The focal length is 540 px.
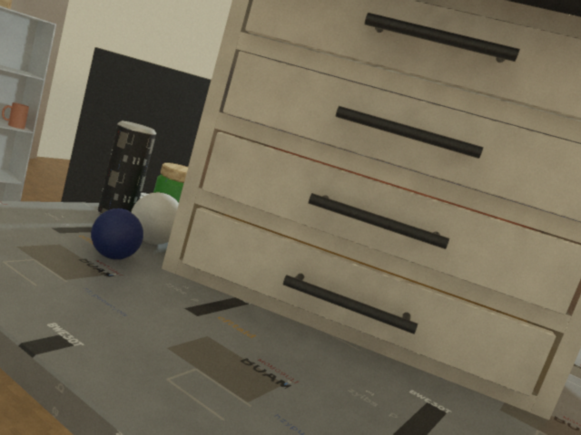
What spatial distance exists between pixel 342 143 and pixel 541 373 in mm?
299

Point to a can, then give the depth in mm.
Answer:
(126, 167), 727 mm

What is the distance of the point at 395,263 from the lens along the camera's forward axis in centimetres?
55.6

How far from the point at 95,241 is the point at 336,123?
0.928 ft

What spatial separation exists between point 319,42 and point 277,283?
248mm

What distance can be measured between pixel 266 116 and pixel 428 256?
214mm

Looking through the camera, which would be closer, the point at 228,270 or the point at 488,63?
the point at 488,63

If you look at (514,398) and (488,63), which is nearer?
(488,63)

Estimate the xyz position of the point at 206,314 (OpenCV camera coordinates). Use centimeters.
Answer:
(-8.2, 9.6, 53.0)

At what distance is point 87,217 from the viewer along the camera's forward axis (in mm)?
725

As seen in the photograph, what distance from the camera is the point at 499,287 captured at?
0.52 metres

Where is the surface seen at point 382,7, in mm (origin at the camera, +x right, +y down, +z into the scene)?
(87, -198, 519)

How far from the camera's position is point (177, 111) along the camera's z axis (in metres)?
1.97

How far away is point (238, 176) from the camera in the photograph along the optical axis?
571mm

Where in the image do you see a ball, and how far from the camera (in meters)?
(156, 217), 0.661 meters

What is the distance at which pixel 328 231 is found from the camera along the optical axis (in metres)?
0.56

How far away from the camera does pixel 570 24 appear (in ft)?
1.63

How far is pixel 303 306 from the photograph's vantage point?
571 millimetres
